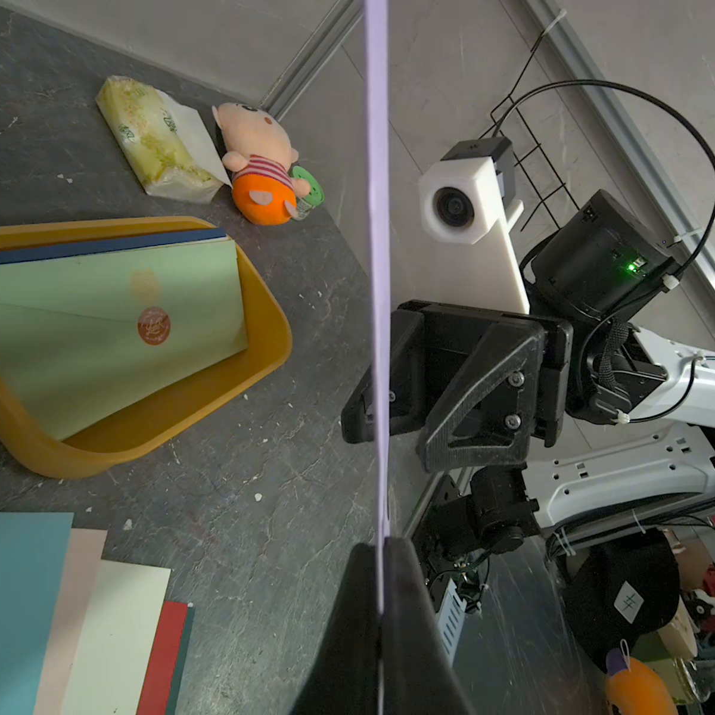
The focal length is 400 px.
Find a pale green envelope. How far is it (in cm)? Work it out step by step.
Pixel: (78, 366)
Opposite edges: (99, 254), (117, 410)
Size in the image = √((117 − 99)² + (410 − 254)²) = 157 px
Real size ≈ 10.9 cm
Distance = focal length × real size / size in the image = 400 × 10.9 / 157 = 27.8 cm
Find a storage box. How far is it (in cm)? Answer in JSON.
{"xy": [134, 430], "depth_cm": 30.0}
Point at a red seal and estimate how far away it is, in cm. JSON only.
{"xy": [154, 323], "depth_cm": 32.8}
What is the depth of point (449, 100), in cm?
73.2
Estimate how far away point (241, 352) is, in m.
0.430
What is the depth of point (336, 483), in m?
0.457
